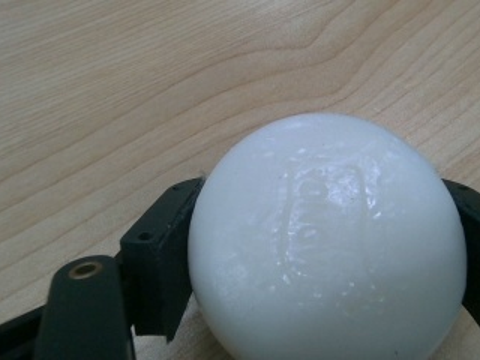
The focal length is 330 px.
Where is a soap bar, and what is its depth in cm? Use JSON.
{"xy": [327, 246], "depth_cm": 6.4}
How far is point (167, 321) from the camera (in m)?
0.070
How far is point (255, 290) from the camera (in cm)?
6.3
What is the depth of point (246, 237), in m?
0.067
